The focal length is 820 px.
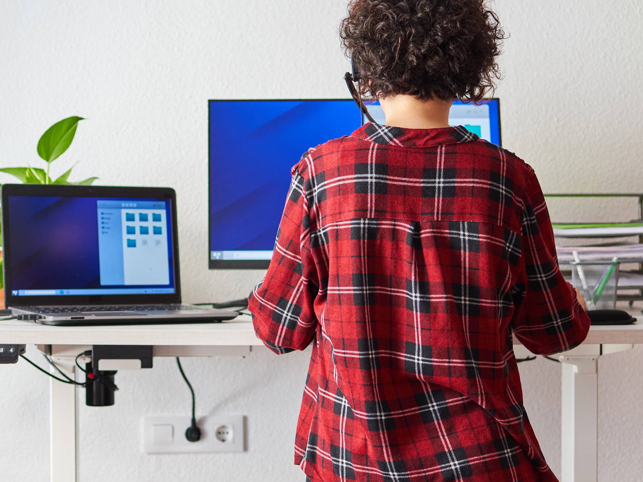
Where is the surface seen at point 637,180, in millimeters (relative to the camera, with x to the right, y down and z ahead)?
(723, -140, 2062)

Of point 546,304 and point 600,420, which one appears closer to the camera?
point 546,304

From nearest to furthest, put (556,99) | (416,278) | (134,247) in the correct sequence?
(416,278), (134,247), (556,99)

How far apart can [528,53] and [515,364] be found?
110cm

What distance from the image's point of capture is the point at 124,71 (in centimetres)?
189

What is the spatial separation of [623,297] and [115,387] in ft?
3.50

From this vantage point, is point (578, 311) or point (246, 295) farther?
point (246, 295)

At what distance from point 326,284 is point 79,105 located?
1024 mm

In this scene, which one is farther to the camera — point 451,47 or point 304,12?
point 304,12

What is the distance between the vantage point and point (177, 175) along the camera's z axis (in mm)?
1901

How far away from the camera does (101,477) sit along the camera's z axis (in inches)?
73.7

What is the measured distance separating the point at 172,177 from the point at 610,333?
98cm

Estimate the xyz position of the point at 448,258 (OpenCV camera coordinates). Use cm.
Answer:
(15, 2, 105)

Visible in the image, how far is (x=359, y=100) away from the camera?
1.19 m

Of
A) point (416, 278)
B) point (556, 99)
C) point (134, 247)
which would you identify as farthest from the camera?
point (556, 99)

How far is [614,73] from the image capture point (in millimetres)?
2054

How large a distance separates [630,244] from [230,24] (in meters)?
0.98

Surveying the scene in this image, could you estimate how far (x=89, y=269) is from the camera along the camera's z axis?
1.61 meters

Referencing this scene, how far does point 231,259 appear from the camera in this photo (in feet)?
5.57

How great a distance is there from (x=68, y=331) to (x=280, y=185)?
589 mm

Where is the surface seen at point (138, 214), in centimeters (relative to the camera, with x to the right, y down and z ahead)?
(-38, -5, 169)

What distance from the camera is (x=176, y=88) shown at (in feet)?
6.25

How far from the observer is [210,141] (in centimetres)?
169
